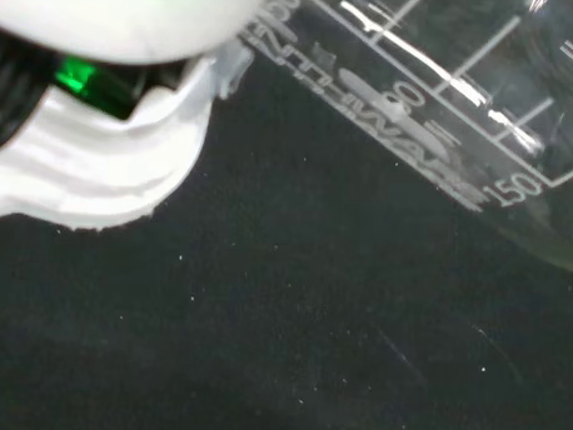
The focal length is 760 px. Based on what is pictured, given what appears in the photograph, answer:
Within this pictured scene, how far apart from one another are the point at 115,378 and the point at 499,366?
13.9 cm

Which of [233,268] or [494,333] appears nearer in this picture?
[233,268]

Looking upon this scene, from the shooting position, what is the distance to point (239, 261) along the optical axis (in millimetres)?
244

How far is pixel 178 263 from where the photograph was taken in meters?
0.235

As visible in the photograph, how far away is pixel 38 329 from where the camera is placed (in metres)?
0.213

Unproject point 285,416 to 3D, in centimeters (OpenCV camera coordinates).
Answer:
(0.0, 6.3, 23.9)

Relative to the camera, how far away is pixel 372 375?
25.5cm

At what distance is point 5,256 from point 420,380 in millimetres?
141

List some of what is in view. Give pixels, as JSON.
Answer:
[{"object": "held beaker", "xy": [468, 73]}]

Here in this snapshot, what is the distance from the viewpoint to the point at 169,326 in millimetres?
229

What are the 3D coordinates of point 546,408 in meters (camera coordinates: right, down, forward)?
(0.095, 0.071, 0.283)

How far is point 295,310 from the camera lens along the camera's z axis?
249mm

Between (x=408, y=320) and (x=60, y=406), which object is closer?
(x=60, y=406)

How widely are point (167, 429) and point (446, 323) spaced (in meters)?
0.107

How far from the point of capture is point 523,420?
10.91 inches

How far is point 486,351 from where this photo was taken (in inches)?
10.90

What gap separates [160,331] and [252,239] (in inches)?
1.69

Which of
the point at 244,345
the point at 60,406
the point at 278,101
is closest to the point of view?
the point at 60,406
